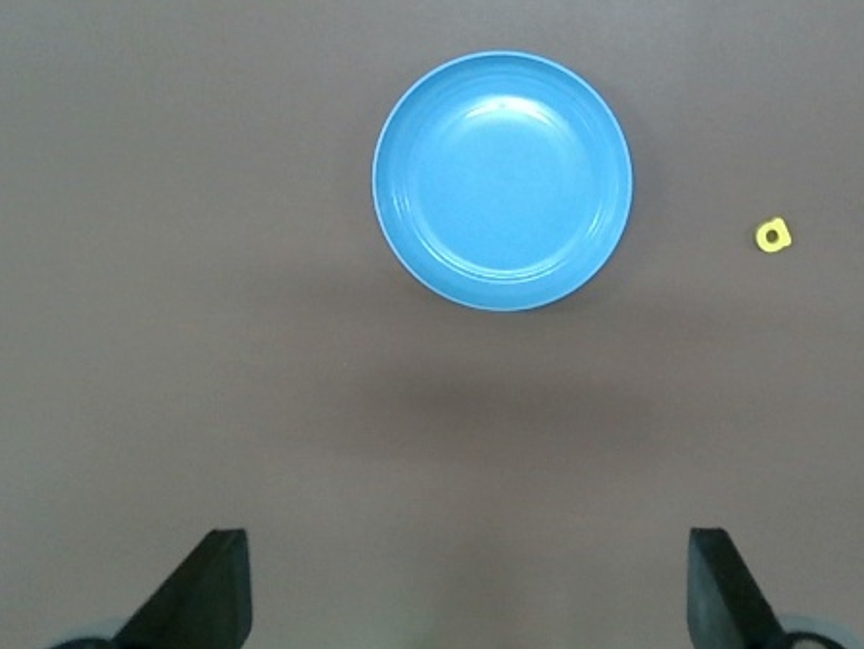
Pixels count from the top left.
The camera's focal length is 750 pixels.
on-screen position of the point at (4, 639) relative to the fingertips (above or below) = below
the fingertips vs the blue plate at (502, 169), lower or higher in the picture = lower
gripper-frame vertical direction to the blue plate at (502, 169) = up
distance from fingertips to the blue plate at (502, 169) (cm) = 44.1
